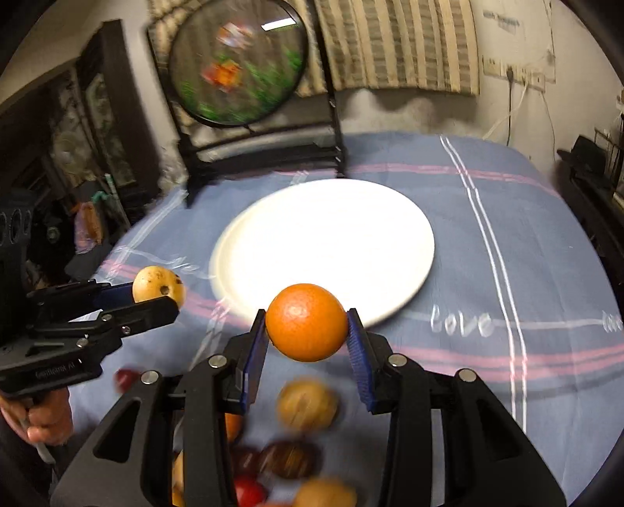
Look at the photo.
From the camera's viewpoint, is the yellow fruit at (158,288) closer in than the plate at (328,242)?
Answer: Yes.
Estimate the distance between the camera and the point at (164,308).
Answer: 12.6cm.
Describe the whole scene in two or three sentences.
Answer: A black gripper holds a round orange fruit near a table covered with a striped cloth, where an empty white plate sits. At the left, a hand works a second black gripper holding a yellowish fruit, and more fruit-like items lie at the bottom of the view. Behind the plate are a dark-framed round decorative panel, a striped curtain and a pale wall with sockets and cables.
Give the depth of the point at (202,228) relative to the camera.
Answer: 38.0cm.
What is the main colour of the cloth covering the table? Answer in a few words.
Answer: Greyish blue
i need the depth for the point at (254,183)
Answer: 46.7cm.
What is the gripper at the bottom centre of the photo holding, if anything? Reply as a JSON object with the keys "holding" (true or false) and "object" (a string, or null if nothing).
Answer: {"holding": true, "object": "orange"}
